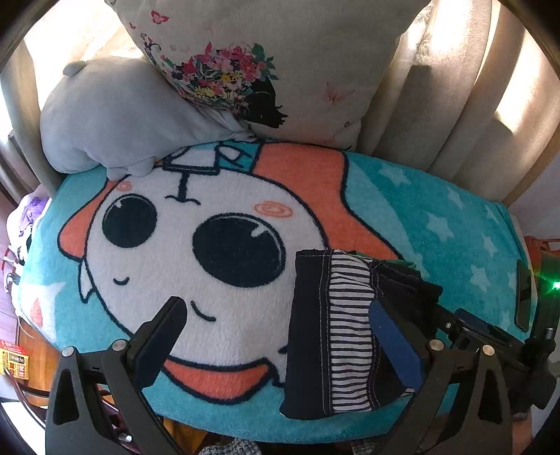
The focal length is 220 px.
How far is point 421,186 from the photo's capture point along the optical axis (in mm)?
308

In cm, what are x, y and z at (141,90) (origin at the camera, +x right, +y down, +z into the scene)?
(-19.1, -20.1, 20.4)

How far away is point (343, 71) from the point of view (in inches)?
6.94

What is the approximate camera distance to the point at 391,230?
263 millimetres

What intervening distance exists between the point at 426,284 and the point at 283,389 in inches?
6.73

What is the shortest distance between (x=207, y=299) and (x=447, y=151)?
0.470 m

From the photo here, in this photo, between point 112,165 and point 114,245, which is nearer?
point 114,245

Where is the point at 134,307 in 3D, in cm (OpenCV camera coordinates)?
(-16.1, 8.2, 19.2)

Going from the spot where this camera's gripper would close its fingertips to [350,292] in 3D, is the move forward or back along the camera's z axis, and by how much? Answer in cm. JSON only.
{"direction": "forward", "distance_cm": 4.1}

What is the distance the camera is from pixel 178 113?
0.832ft

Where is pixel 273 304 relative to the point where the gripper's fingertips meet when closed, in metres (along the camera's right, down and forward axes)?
(-0.005, 0.035, 0.077)

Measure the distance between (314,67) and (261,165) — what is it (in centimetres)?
15.8

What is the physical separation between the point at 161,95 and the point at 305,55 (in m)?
0.206

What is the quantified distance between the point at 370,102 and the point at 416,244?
0.718ft

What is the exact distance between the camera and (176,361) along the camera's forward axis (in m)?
0.171

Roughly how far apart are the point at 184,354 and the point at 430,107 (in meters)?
0.473

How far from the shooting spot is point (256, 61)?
0.556 feet

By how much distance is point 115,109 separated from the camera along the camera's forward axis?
0.198 m

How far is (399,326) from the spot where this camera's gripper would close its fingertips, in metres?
0.076

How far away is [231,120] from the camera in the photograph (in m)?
0.292

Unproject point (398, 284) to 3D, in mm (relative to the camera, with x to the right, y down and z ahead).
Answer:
(108, 45, 169)

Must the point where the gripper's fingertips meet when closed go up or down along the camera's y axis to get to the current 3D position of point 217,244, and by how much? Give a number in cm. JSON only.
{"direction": "up", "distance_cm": 2.4}

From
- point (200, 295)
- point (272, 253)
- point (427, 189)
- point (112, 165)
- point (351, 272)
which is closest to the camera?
point (351, 272)

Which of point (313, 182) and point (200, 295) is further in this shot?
point (313, 182)

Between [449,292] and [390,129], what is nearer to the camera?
[449,292]

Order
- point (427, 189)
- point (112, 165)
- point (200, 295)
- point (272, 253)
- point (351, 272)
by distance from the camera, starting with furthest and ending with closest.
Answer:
point (427, 189)
point (112, 165)
point (272, 253)
point (200, 295)
point (351, 272)

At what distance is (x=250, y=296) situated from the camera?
21.0 centimetres
